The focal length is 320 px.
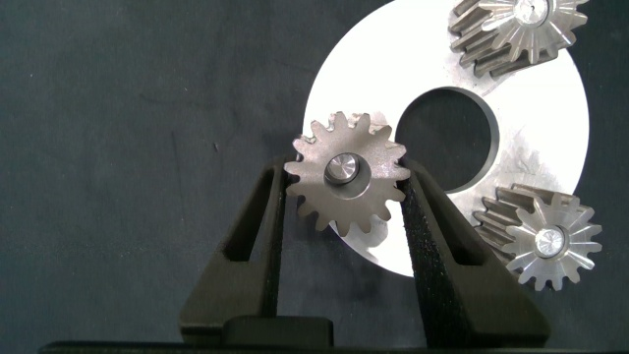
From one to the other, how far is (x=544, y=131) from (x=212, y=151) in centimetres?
16.1

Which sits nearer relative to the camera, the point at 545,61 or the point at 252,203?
the point at 252,203

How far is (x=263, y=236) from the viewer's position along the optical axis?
0.274ft

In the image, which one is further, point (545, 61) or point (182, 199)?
point (182, 199)

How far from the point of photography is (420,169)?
0.11 meters

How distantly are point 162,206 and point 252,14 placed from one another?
104 millimetres

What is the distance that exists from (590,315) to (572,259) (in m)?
0.07

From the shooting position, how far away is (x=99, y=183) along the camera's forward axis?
0.16 metres

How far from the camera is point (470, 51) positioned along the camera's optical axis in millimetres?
139

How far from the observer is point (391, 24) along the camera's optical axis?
0.14m

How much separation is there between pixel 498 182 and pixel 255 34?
0.14m

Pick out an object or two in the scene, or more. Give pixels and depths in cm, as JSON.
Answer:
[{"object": "white disc", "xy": [550, 128], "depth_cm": 15.2}, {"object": "gear centres", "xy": [550, 236], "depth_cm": 12.9}, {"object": "carrier pin", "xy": [346, 168], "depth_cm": 12.4}]

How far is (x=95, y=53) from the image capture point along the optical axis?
0.495 feet

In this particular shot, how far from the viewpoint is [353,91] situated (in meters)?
0.15

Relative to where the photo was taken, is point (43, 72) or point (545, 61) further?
point (43, 72)

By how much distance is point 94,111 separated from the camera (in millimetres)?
154

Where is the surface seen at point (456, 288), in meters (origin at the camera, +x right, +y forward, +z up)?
(0.032, 0.071, -0.025)

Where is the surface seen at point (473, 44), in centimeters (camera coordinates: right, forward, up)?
(6.8, 13.5, 5.6)
